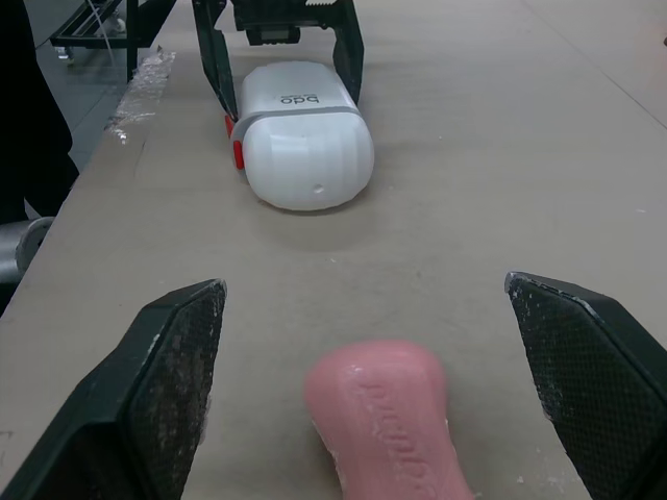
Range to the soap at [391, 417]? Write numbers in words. Five inches.
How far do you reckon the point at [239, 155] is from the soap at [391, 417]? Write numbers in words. Seven inches.
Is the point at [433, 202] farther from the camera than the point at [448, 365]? Yes.
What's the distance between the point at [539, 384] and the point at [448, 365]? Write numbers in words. Three inches.
